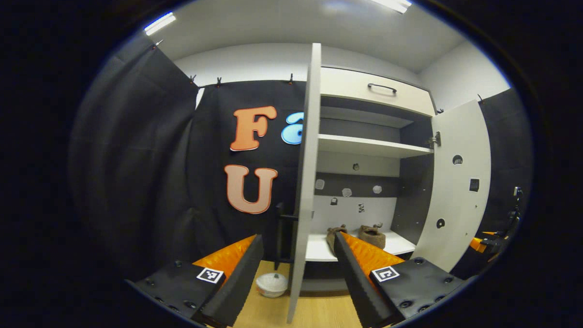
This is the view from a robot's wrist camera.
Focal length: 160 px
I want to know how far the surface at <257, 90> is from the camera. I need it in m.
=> roughly 1.080 metres
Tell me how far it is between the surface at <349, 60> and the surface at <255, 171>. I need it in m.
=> roughly 1.504 metres
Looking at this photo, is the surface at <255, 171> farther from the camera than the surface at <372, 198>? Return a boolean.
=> true
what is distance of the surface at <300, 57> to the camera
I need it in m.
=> roughly 1.159 metres
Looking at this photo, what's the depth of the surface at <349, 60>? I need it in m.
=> roughly 1.164 metres
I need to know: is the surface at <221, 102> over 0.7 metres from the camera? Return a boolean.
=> true
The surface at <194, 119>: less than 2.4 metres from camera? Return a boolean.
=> true
